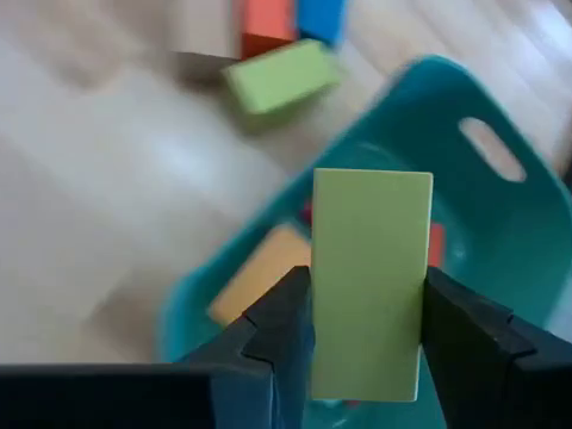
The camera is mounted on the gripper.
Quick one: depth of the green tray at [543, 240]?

about 215 mm

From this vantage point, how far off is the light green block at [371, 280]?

about 93 mm

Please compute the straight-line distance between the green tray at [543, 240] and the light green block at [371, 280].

about 180 mm

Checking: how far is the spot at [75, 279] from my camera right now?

about 202 mm

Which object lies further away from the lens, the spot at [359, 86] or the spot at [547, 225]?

the spot at [359, 86]

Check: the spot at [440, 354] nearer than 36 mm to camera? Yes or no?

no

